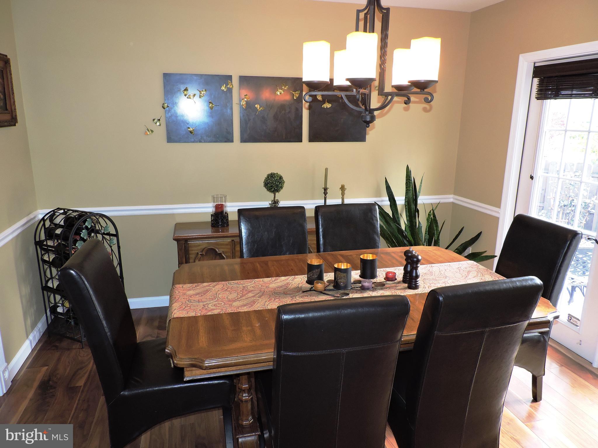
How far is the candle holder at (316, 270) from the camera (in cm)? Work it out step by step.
Opposite edges: (312, 258), (312, 285)
Real size ≈ 13.3 cm
Size in the image = 285 - 258 = 27 px
Focal length ≈ 410 px
Depth = focal length × real size / size in the image = 410 × 13.3 / 27 = 202.0 cm
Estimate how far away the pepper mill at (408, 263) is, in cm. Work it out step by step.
Opposite edges: (409, 247), (404, 283)
Real size ≈ 17.9 cm
Size in the image = √((409 - 404)² + (283 - 247)²) = 36 px
Depth = focal length × real size / size in the image = 410 × 17.9 / 36 = 203.9 cm
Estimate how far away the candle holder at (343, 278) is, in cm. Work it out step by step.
Opposite edges: (342, 262), (342, 290)
Real size ≈ 13.4 cm
Size in the image = 290 - 262 = 28 px
Depth = focal length × real size / size in the image = 410 × 13.4 / 28 = 196.2 cm
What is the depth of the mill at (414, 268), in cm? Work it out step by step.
Opposite edges: (415, 252), (412, 289)
Real size ≈ 18.2 cm
Size in the image = √((415 - 412)² + (289 - 252)²) = 37 px
Depth = focal length × real size / size in the image = 410 × 18.2 / 37 = 201.7 cm
